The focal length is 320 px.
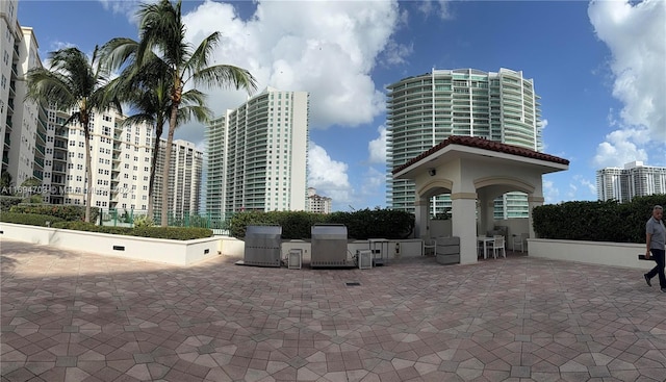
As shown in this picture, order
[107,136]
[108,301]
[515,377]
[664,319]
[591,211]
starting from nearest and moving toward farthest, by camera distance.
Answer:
[515,377], [664,319], [108,301], [591,211], [107,136]

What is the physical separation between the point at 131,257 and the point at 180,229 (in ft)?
6.07

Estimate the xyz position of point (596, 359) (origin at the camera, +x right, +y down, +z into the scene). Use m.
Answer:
(2.83, 1.81, 3.46)

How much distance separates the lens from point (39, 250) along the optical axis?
1159cm

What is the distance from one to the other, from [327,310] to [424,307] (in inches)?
68.5

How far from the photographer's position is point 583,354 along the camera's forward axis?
360 cm

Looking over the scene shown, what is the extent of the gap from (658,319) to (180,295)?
7730 mm

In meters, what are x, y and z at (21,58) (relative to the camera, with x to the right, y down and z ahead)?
(-40.15, -17.03, 41.62)

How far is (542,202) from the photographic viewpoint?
39.9ft

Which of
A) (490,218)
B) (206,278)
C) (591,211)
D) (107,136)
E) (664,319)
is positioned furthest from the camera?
(107,136)

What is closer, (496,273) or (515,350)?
(515,350)

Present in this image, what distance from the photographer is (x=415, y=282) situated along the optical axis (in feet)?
26.4

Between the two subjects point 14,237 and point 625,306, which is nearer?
point 625,306

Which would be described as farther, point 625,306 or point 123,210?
point 123,210

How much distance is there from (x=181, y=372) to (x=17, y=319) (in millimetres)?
2885

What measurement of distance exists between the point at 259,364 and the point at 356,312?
2.34 metres

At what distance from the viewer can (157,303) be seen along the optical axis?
223 inches

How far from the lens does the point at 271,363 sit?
370cm

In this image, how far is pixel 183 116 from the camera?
561 inches

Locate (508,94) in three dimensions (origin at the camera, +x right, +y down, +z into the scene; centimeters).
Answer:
(3823, -2110, 7044)

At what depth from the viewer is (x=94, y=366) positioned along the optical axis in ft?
10.9

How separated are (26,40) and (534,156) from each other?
59.4m

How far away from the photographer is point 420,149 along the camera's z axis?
65188 mm
